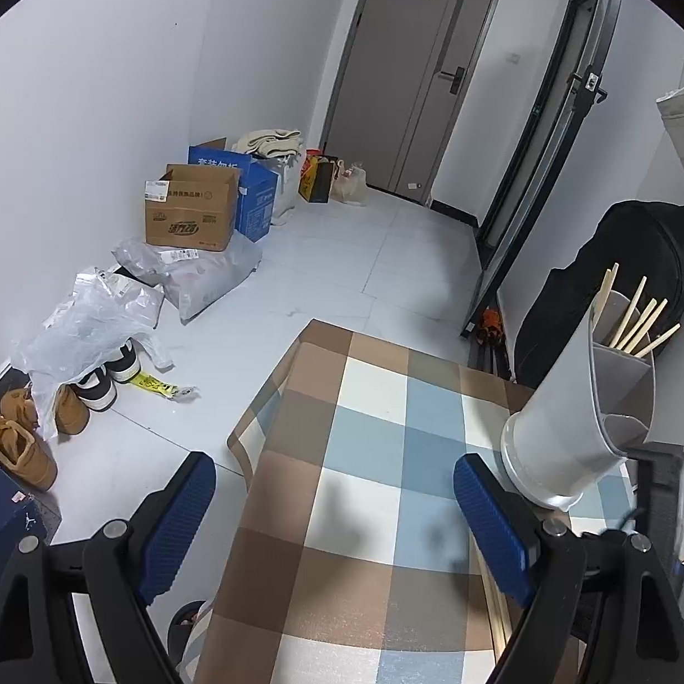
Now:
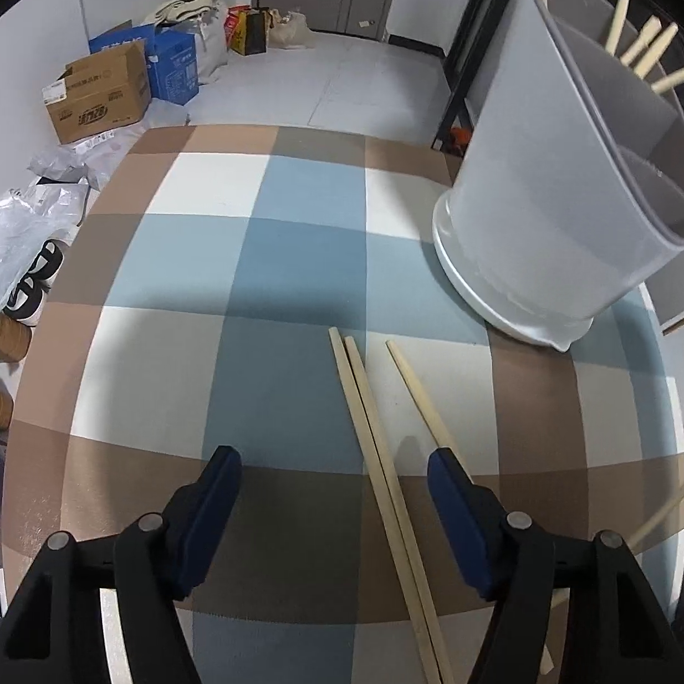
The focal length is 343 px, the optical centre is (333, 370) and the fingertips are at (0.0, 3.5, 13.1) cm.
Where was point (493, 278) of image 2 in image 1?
[533, 476]
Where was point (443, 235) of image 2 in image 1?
[507, 447]
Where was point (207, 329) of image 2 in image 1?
[391, 494]
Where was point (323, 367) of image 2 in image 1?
[452, 521]
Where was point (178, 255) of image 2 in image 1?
[367, 444]
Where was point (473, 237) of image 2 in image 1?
[525, 452]
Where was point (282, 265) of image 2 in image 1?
[427, 463]
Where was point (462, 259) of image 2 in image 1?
[517, 463]
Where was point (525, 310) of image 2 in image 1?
[549, 493]
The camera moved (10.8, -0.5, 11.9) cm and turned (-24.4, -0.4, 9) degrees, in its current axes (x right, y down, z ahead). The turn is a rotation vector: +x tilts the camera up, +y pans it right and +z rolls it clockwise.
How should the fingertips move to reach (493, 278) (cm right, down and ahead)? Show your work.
Match in image 1: (533, 476)
Lens distortion: too large to triangulate
Depth ≈ 14.1 cm
Right of the camera ≈ 7.3 cm
Down from the camera ≈ -4.2 cm
From the fingertips = (right, down, depth) - fingertips = (7.3, -4.2, 14.1) - (0.0, 3.5, 13.1) = (7.3, -7.7, 1.0) cm
Is that point where the fingertips would close? no
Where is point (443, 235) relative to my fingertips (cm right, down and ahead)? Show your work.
Match in image 1: (507, 447)
Lens distortion: too large to triangulate
Depth ≈ 15.8 cm
Right of the camera ≈ 5.6 cm
Down from the camera ≈ -6.8 cm
From the fingertips = (right, down, depth) - fingertips = (5.6, -6.8, 15.8) - (0.0, 3.5, 13.1) = (5.6, -10.3, 2.7) cm
Is that point where the fingertips would close? no
